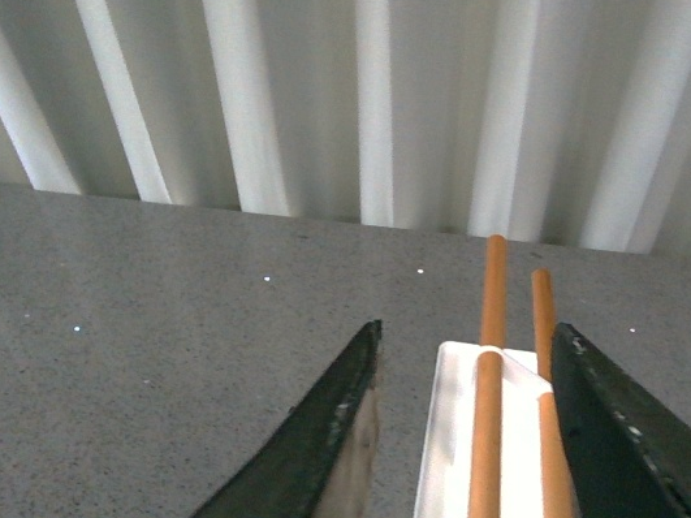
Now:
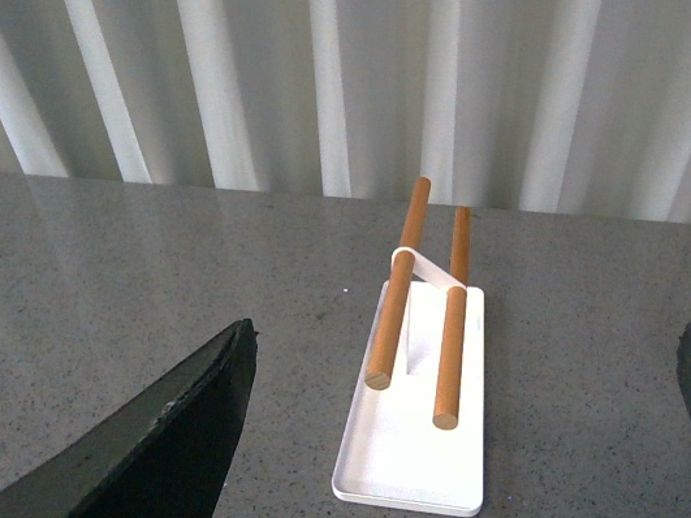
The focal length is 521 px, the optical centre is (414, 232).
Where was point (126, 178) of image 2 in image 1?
[144, 197]
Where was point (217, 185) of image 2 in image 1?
[244, 208]
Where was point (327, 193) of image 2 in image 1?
[366, 221]
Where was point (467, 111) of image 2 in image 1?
[534, 138]
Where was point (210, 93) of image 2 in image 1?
[238, 109]
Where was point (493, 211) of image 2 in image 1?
[554, 249]
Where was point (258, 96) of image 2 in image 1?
[292, 114]
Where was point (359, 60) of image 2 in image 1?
[412, 77]
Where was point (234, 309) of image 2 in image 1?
[267, 374]
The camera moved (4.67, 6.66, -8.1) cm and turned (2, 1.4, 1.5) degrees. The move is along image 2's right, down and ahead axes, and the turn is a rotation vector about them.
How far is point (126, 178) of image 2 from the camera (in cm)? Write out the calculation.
Match in image 1: (144, 197)
Lens distortion: small
Corrected for the turn = (144, 197) rotated by (-2, -1.4, -1.5) degrees = (127, 222)
Shift in y = 222 - 178 = 44 px
Pixels from centre = 222 - 232 = -10 px
Depth = (focal length * move down - pixels from centre * move ahead) / shift = (521 * 6.66 - (-10) * (-8.1)) / 44 = (3469.86 - 81) / 44 = 3388.86 / 44 = 77.0 cm
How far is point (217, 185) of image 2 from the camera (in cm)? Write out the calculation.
Match in image 1: (244, 208)
Lens distortion: small
Corrected for the turn = (244, 208) rotated by (-2, -1.4, -1.5) degrees = (230, 231)
Shift in y = 231 - 185 = 46 px
Pixels from centre = 231 - 232 = -1 px
Depth = (focal length * move down - pixels from centre * move ahead) / shift = (521 * 6.66 - (-1) * (-8.1)) / 46 = (3469.86 - 8.1) / 46 = 3461.76 / 46 = 75.3 cm
